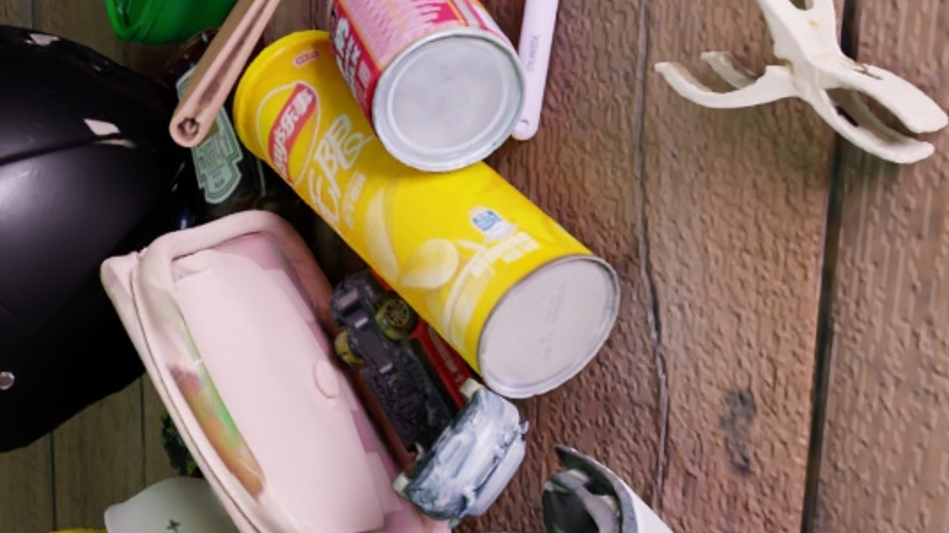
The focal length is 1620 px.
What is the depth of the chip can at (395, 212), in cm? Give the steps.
Edge pixels: (265, 46), (589, 363)
True size parallel to the image plane ≈ 20.3 cm
Apparent size = √((589 − 265)² + (363 − 46)²) = 453 px
Depth = focal length × true size ÷ apparent size = 1620 × 20.3 ÷ 453 = 72.6 cm
